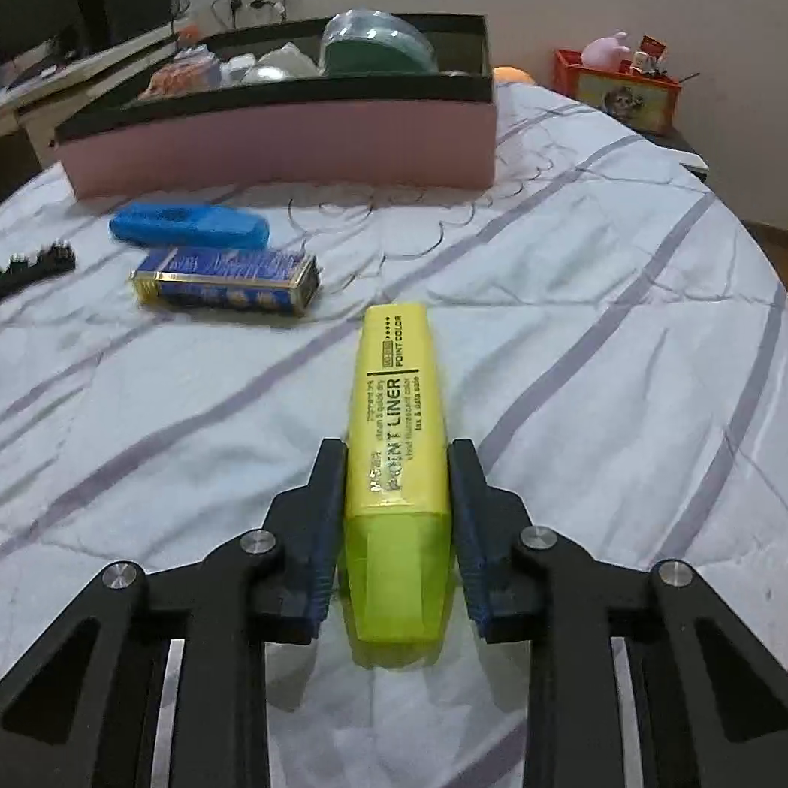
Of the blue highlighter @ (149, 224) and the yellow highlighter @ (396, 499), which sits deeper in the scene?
blue highlighter
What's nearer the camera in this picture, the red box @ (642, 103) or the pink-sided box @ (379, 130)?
pink-sided box
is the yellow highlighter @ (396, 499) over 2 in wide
No.
